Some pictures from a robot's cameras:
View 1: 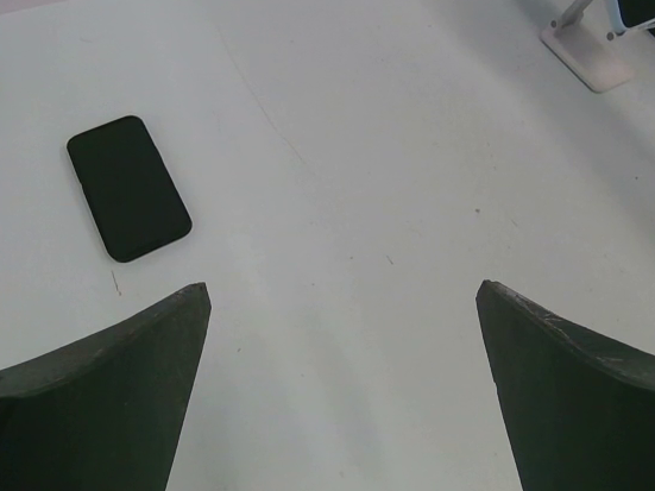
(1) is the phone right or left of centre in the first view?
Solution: left
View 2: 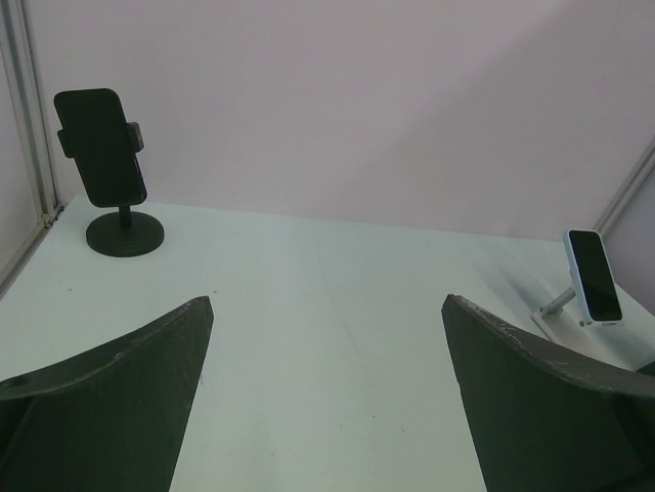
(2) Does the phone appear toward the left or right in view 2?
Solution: right
